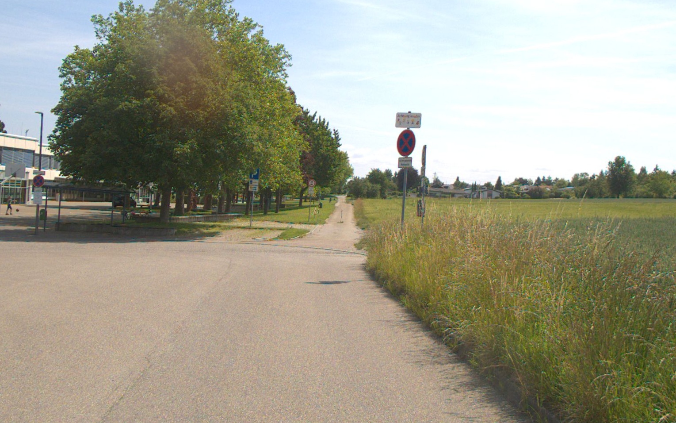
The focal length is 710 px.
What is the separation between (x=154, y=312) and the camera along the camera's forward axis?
10.6m

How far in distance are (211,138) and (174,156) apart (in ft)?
11.2

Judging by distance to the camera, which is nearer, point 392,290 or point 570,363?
point 570,363

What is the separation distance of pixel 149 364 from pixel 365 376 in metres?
2.19

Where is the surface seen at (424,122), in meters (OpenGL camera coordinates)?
(1.91, 1.88, -15.95)

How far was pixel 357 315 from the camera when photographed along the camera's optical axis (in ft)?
34.5

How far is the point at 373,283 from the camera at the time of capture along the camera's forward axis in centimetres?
1483

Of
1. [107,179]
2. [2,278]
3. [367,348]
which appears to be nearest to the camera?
[367,348]

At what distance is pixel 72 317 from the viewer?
997 centimetres

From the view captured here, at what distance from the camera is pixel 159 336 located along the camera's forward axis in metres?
8.65

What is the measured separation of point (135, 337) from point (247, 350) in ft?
5.03

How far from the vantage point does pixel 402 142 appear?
16428 millimetres

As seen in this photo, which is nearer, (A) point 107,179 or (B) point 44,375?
(B) point 44,375

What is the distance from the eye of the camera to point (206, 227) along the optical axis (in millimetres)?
41814

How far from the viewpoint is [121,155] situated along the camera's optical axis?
36.0m

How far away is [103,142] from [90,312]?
88.6ft

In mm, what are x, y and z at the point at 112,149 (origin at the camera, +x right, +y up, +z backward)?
(-11250, 2930, -35180)

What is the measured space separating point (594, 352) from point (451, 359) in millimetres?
3098

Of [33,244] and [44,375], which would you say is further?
[33,244]

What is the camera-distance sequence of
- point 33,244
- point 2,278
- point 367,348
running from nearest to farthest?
point 367,348
point 2,278
point 33,244

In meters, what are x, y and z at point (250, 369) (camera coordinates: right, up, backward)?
(-0.85, -1.46, -6.91)

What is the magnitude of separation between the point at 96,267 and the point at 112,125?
18276 mm

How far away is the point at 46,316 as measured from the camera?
10000 mm
